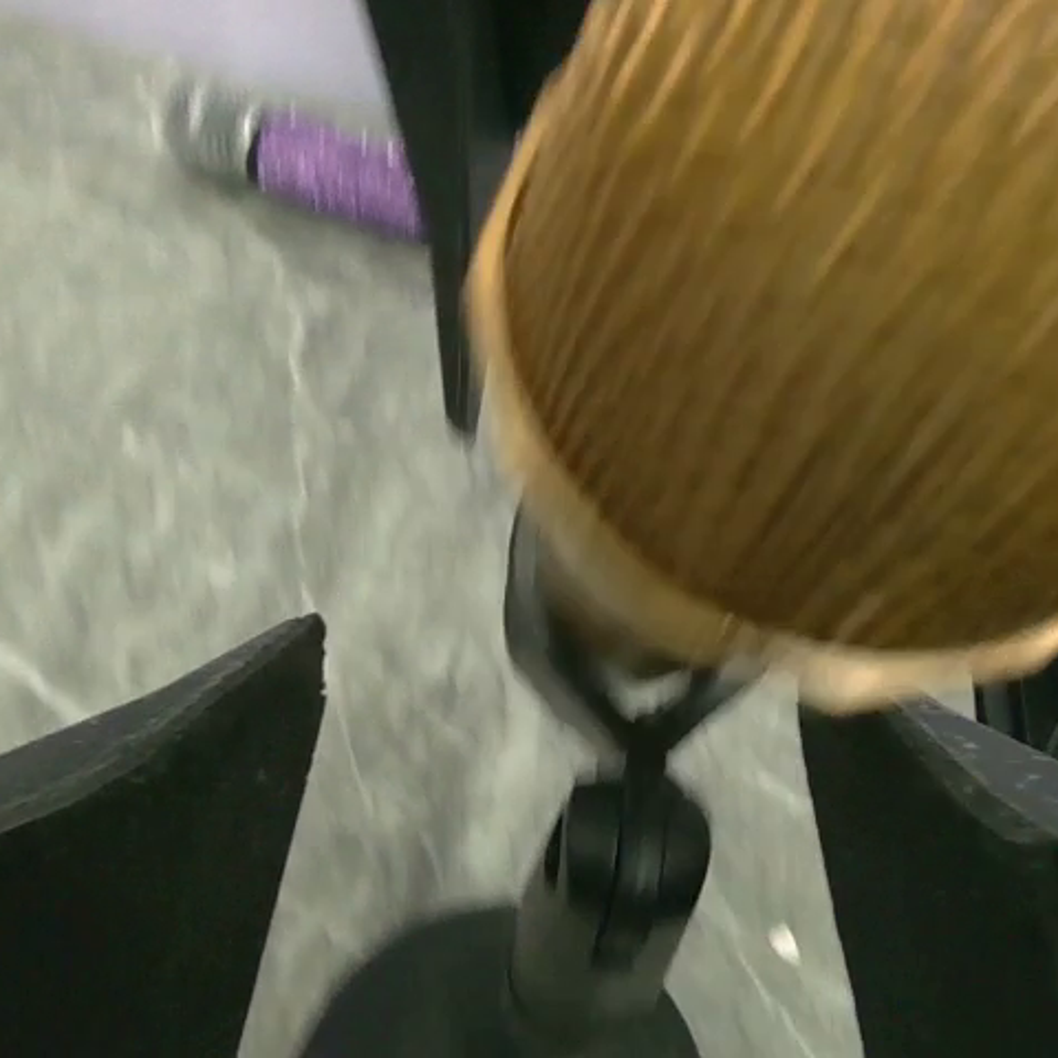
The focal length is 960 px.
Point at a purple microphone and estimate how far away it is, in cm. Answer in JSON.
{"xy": [318, 166], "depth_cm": 47.8}
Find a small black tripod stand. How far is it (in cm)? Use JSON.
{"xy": [585, 948], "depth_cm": 12.5}
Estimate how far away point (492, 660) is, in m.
0.35
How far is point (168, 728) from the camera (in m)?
0.10
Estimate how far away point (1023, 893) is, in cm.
7.3
